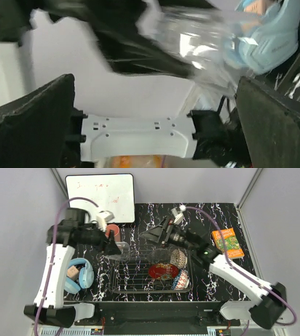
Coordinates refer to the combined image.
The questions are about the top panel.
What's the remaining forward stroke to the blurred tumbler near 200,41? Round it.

8 cm

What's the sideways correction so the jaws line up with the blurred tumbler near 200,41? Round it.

4 cm right

